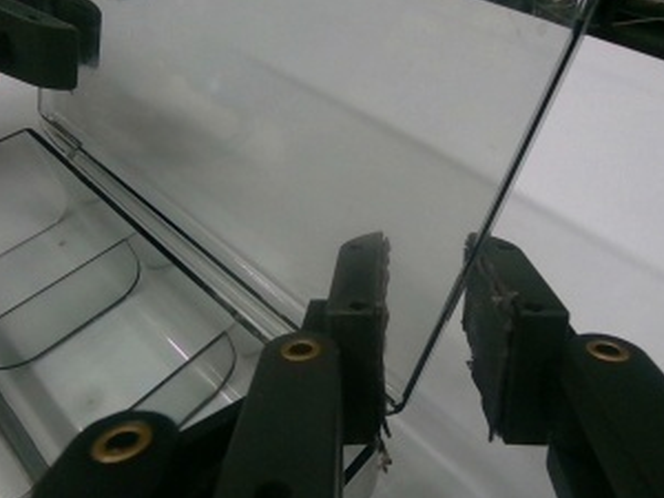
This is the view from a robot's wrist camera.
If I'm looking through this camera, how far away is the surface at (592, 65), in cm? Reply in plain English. The depth of the surface at (592, 65) is 28.8 cm.
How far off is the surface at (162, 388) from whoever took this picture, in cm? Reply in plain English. Measured from the camera, the surface at (162, 388) is 16.7 cm away.
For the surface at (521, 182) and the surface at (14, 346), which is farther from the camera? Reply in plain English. Of the surface at (521, 182) and the surface at (14, 346), the more distant from the viewpoint is the surface at (521, 182).
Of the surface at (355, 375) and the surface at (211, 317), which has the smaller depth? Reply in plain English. In the comparison between the surface at (355, 375) and the surface at (211, 317), the closer to the camera is the surface at (355, 375).
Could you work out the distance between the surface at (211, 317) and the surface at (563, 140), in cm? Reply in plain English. The 3D distance between the surface at (211, 317) and the surface at (563, 140) comes to 19.4 cm.
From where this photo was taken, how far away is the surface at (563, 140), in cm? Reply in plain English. In camera coordinates, the surface at (563, 140) has a depth of 24.2 cm.
